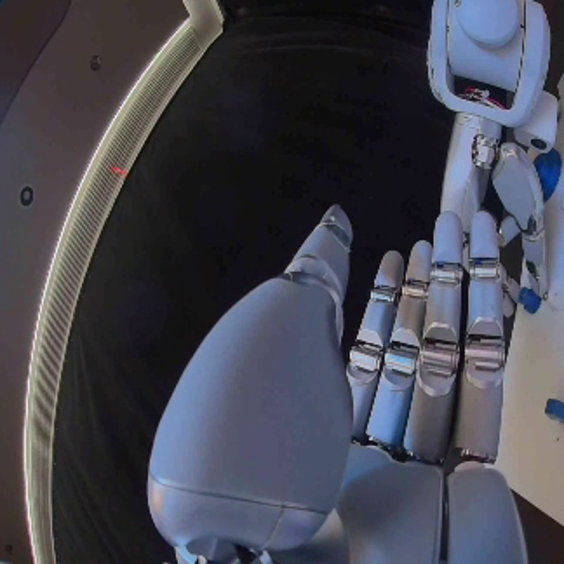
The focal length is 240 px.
Distance between pixel (523, 376) and pixel (225, 239) please -> A string stretched from pixel (523, 376) to pixel (225, 239) would measure 0.787 meters.
How far does the camera sit from pixel (227, 60)? -> Pixel (227, 60) appears at a camera distance of 1.121 meters.
Seen from the camera, which is farther off, pixel (249, 68) or pixel (523, 376)? -> Between pixel (249, 68) and pixel (523, 376), the one lying at greater depth is pixel (249, 68).
Please tell me whether pixel (167, 119) or pixel (162, 213) is farther from the camera. -> From the camera's viewpoint, the farther of pixel (167, 119) and pixel (162, 213) is pixel (167, 119).
Find the distance between pixel (227, 60) and pixel (162, 213). -> Straight-line distance, pixel (227, 60) to pixel (162, 213): 0.806 meters.
If I'm looking through this camera, how far away is pixel (225, 239)? -> As far as I can tell, pixel (225, 239) is 0.780 meters from the camera.
Has pixel (298, 141) got more than 1 meter of space between it and the camera? -> No
